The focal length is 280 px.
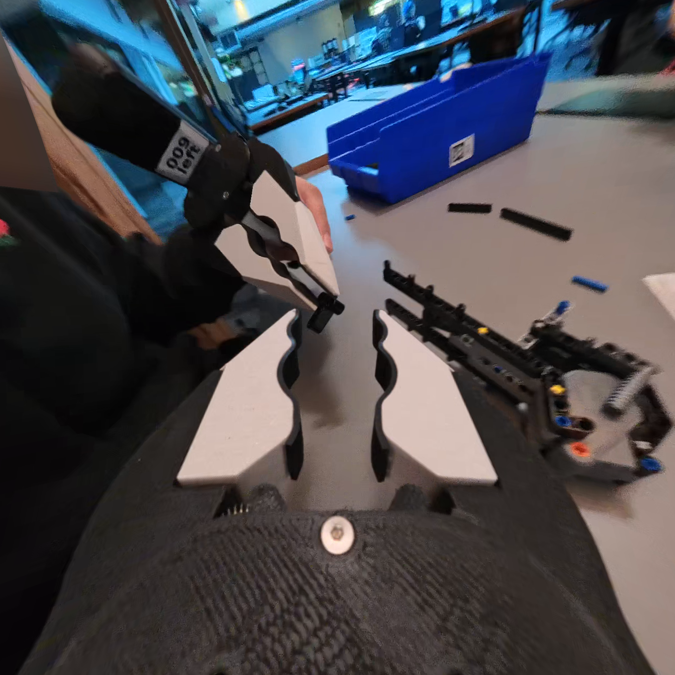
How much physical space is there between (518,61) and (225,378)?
2.086 ft

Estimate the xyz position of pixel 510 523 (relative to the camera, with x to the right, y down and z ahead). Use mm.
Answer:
(33, 36, 55)

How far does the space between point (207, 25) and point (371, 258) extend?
704.7 centimetres

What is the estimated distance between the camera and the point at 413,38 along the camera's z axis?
3.690 meters

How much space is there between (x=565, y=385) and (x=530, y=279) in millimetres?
146

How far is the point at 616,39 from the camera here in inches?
64.20

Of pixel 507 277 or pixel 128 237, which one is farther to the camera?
pixel 128 237

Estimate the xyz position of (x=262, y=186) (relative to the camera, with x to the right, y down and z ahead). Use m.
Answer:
(-0.051, -0.101, 0.191)

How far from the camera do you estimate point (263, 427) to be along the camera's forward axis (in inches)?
2.89

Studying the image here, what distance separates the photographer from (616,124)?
0.407 m

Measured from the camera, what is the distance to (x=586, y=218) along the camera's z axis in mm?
282

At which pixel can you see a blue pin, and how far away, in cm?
[589, 284], 22.1 cm

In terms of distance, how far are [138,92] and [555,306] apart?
0.309 metres

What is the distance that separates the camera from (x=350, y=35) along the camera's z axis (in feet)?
15.993

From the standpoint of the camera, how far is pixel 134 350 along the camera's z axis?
0.249 meters

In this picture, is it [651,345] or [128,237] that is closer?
[651,345]

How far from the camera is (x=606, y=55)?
1.691 m

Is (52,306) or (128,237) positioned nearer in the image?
(52,306)

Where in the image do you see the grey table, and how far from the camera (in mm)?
(602,175), 327 mm
